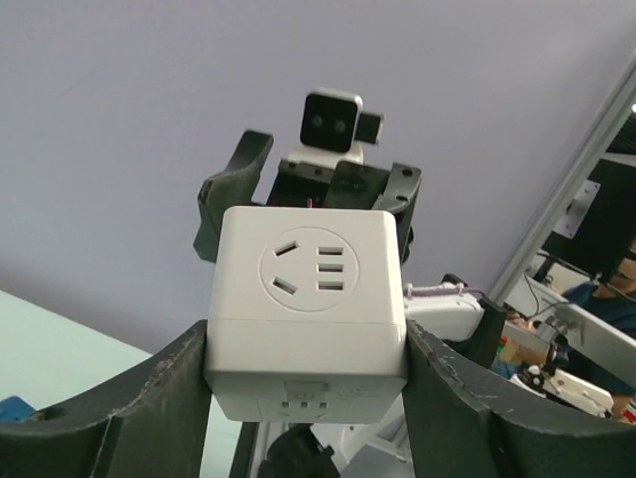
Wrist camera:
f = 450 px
[INFO] grip width for the white cube plug at (307,319): 5.9 cm
[INFO] the white cube plug at (307,319) distance to camera: 13.2 cm
